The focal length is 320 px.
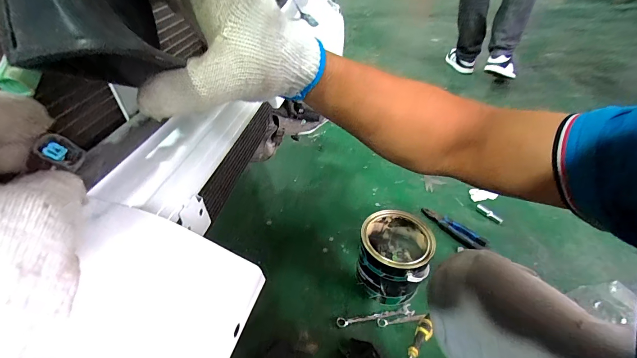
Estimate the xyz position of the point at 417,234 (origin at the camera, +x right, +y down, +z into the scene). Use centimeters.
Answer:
(24.2, 13.6, 76.7)

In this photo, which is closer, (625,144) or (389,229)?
(625,144)

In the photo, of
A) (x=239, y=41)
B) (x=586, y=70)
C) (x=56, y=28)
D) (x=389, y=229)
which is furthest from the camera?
(x=586, y=70)

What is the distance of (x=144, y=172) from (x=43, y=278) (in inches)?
5.56

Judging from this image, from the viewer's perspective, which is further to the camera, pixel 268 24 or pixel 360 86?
pixel 360 86

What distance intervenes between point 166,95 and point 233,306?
138 millimetres

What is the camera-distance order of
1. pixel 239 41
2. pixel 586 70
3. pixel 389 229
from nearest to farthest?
pixel 239 41
pixel 389 229
pixel 586 70

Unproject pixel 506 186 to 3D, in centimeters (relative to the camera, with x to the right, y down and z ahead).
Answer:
(18.1, 0.8, 30.4)

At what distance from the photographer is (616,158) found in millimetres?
235

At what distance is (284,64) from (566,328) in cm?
38.8

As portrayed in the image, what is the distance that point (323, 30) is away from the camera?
2.493 ft

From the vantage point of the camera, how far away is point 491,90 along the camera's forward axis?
5.225 feet

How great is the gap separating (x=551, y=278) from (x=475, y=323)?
0.646m

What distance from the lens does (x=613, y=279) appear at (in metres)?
0.777

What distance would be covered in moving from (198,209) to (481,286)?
0.315 m

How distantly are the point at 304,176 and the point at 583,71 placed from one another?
1.743m

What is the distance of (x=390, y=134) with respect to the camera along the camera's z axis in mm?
298

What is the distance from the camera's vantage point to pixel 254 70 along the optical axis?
18.6 cm

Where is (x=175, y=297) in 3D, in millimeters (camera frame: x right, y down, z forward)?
(-89, 74, 196)

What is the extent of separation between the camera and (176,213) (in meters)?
0.268

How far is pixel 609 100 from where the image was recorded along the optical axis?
164.6cm

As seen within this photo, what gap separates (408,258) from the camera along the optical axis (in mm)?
815

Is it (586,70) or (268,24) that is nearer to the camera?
(268,24)
